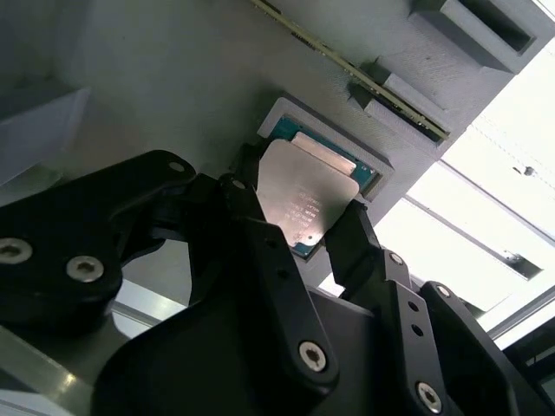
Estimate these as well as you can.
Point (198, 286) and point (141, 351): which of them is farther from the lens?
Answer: Point (198, 286), I'd say.
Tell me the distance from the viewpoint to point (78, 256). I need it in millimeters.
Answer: The camera is 64 millimeters from point (78, 256).
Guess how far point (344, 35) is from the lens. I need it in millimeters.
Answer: Looks like 128 millimeters.
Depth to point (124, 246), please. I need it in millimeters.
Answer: About 93 millimeters from the camera.
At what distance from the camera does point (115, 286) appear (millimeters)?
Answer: 62 millimeters.
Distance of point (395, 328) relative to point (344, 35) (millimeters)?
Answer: Best guess: 104 millimeters.
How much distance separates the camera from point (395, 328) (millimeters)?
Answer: About 81 millimeters from the camera.
